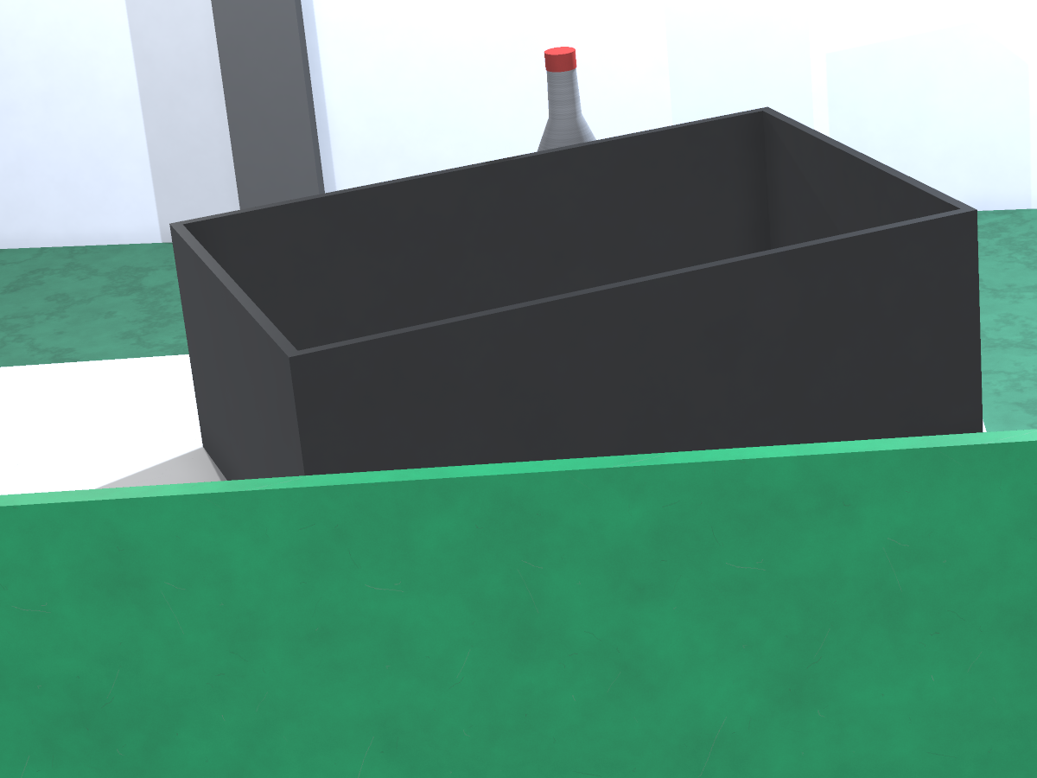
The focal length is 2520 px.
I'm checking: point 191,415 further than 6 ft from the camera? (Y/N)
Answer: Y
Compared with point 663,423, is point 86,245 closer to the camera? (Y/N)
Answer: N
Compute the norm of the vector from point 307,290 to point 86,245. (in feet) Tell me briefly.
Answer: Somewhere around 9.0 ft.
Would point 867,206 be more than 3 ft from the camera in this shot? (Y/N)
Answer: Y
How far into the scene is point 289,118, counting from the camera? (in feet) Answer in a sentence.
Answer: It's about 15.6 ft away.
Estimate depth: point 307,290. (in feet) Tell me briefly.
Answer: 7.7 ft.
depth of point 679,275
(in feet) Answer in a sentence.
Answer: I'd say 6.6 ft.
